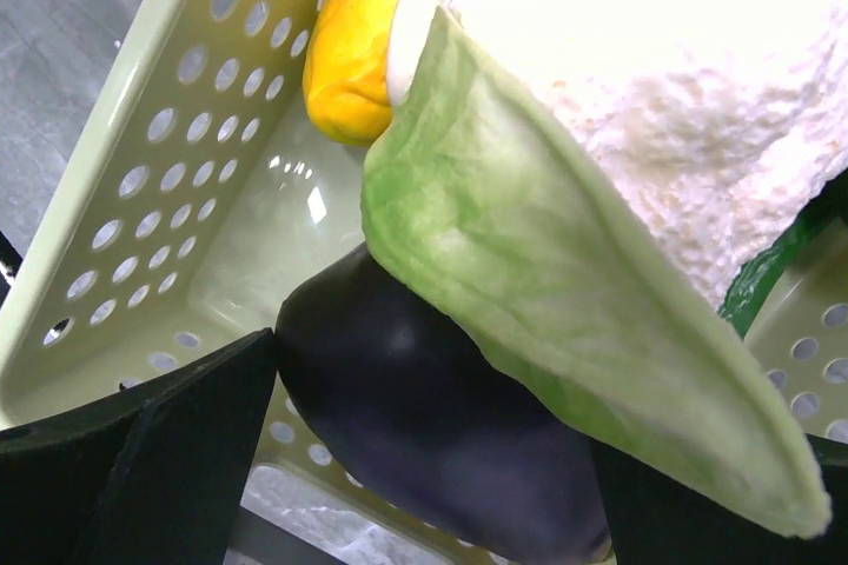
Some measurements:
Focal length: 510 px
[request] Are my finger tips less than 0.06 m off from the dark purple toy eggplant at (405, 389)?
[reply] yes
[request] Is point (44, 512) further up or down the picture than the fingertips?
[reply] down
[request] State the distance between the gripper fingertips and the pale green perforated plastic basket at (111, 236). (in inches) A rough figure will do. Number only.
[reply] 3
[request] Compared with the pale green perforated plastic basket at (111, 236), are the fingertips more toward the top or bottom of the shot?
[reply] bottom
